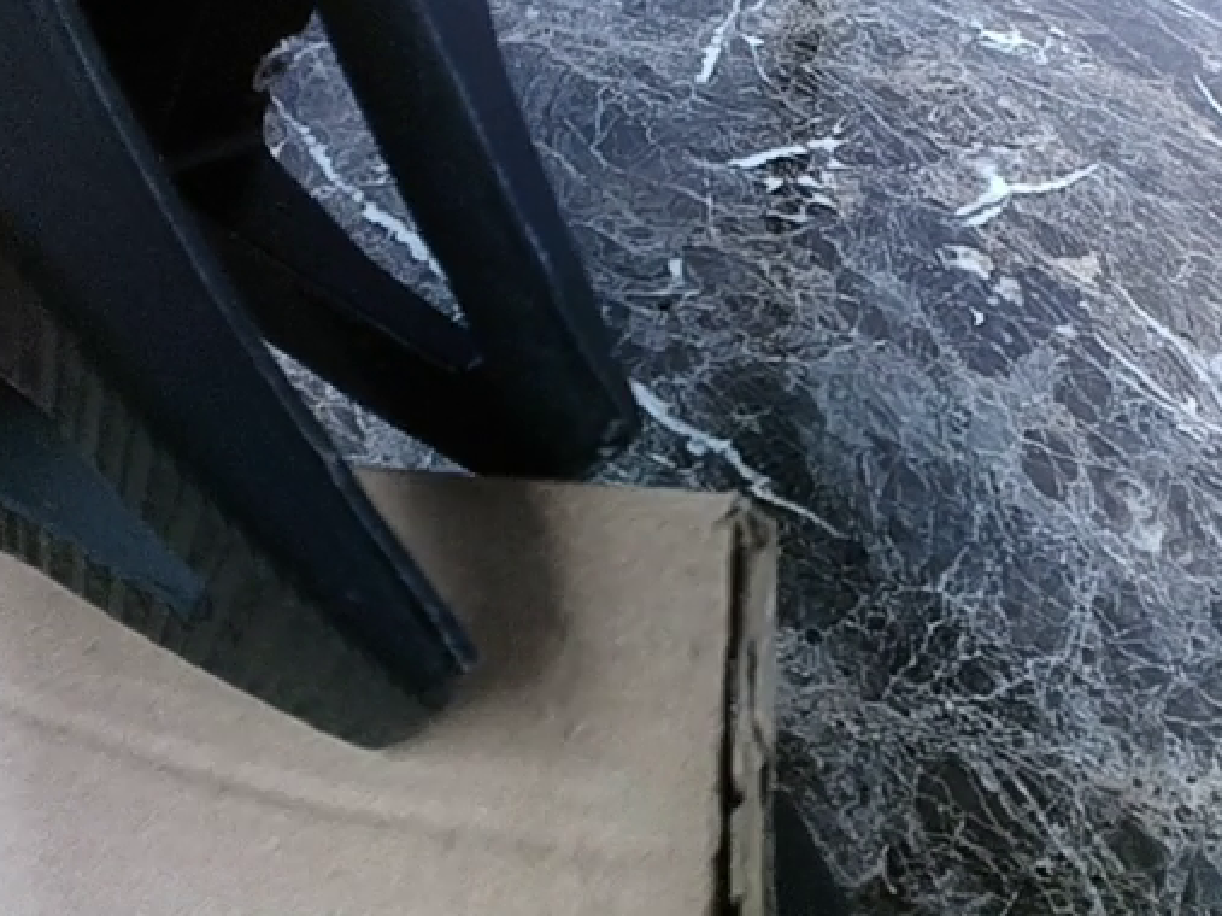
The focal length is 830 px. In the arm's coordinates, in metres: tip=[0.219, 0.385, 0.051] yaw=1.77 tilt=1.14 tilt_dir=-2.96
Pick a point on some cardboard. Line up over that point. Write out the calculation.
Cardboard: at (167, 832)
Going straight down, the gripper lands at: (717, 827)
Offset right in the picture ≈ -0.040 m
Offset up in the picture ≈ -0.014 m
Picture right, in the arm's axes = (cos(yaw), sin(yaw)) = (cos(1.77), sin(1.77)) = (-0.198, 0.980)
Picture up, in the arm's axes = (-sin(yaw), cos(yaw)) = (-0.980, -0.198)
Move = offset right * picture right + offset up * picture up = -0.040 * (-0.198, 0.980) + (-0.014) * (-0.980, -0.198) = (0.022, -0.036) m
Target = tip + move = (0.219, 0.385) + (0.022, -0.036) = (0.241, 0.349) m
Distance to move = sqrt(0.022^2 + (-0.036)^2) = 0.042 m
Already lined up (within 0.02 m)? 0.042 >= 0.02, so no
